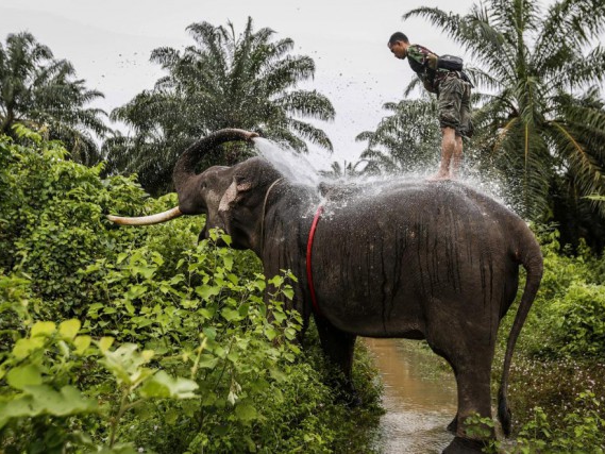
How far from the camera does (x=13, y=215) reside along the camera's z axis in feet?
19.6

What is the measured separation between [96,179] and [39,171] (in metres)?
0.61

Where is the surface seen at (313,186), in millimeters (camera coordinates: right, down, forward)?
(75, -285, 4289)

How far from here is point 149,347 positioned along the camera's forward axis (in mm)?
2398

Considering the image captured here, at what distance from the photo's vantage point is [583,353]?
6.96m

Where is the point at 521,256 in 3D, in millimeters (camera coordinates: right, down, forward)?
(1206, 164, 3349)

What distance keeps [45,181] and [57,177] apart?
5.5 inches

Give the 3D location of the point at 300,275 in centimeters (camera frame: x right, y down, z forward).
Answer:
(-1, 32, 392)

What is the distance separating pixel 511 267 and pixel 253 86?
16701 mm

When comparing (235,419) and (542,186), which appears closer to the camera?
(235,419)

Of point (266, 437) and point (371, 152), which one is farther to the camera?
point (371, 152)

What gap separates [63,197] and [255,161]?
275 cm

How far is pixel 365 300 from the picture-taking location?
3.61 meters

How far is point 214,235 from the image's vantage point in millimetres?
2701

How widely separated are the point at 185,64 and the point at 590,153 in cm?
1214

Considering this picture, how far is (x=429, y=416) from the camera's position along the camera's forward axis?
15.0 feet

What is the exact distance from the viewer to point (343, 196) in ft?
12.9

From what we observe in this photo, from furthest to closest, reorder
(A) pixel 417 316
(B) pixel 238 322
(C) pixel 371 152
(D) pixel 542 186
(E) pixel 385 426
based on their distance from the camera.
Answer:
1. (C) pixel 371 152
2. (D) pixel 542 186
3. (E) pixel 385 426
4. (A) pixel 417 316
5. (B) pixel 238 322

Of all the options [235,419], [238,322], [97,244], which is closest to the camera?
[235,419]

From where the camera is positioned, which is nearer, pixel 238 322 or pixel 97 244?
pixel 238 322

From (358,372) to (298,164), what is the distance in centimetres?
183

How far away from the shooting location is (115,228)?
259 inches

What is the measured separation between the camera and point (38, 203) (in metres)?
6.18
